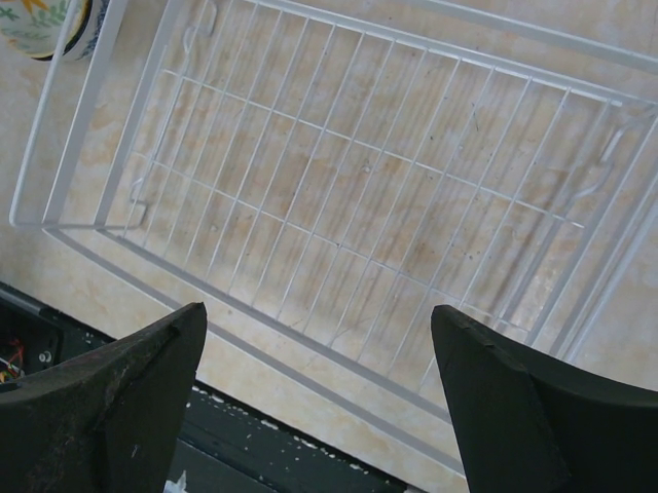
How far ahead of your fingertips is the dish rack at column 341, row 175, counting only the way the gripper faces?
8.5 inches

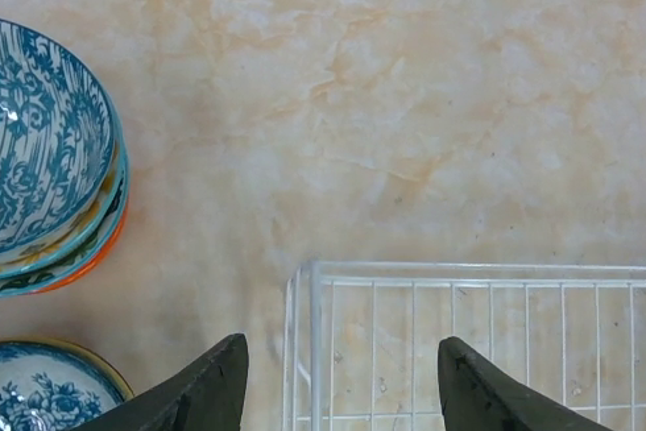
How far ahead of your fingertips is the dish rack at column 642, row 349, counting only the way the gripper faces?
5.7 inches

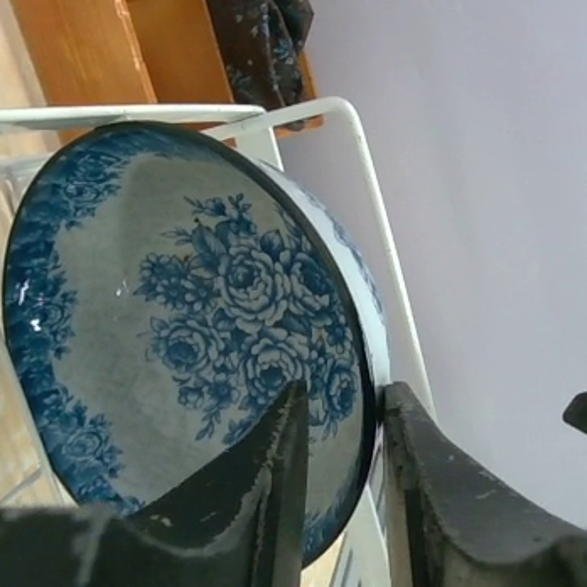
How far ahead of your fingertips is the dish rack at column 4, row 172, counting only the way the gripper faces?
4.7 inches

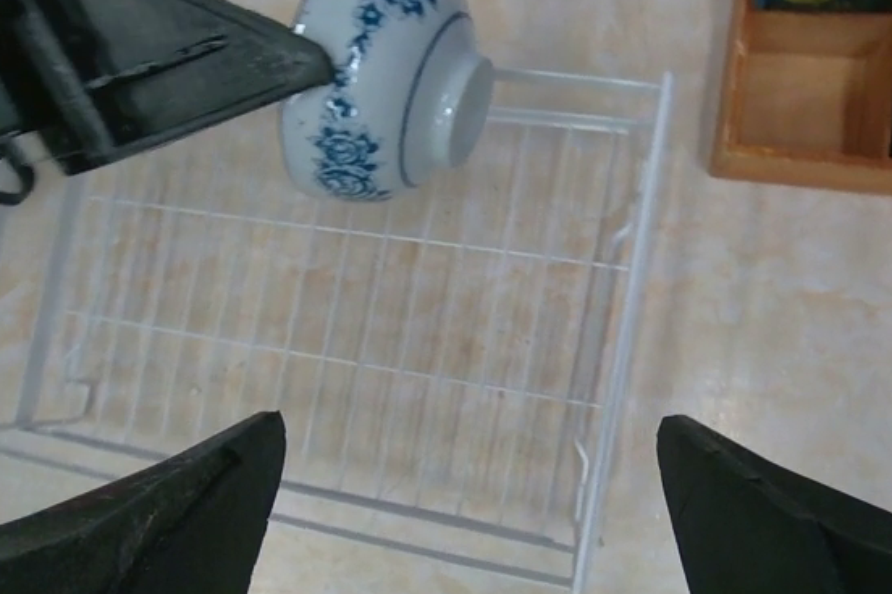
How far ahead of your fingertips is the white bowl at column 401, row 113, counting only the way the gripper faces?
5.4 inches

